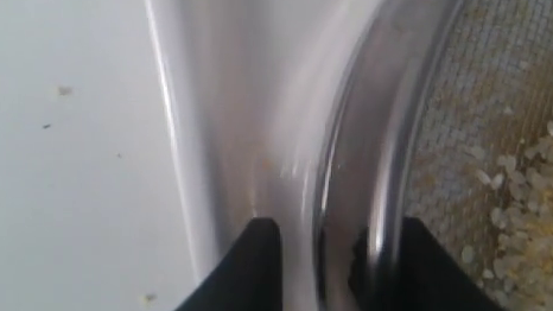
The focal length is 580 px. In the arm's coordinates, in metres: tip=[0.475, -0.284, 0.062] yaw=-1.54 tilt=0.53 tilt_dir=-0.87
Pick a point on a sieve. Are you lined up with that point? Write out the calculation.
Sieve: pixel (493, 10)
Where the gripper would land: (335, 261)
Gap right in the image ≈ 0.047 m
Gap up in the image ≈ 0.055 m
Image right, in the arm's axes = (cos(yaw), sin(yaw)) = (cos(-1.54), sin(-1.54)) = (0.031, -1.000)
Image up, in the arm's axes = (-sin(yaw), cos(yaw)) = (1.000, 0.031)
Move = gap right × image right + gap up × image up = 0.047 × (0.031, -1.000) + 0.055 × (1.000, 0.031) = (0.056, -0.045) m
Target = tip + move = (0.475, -0.284) + (0.056, -0.045) = (0.531, -0.329) m
Distance to move = √(0.056² + (-0.045)²) = 0.072 m
Lined up (within 0.02 m)? 0.072 ≥ 0.02, so no
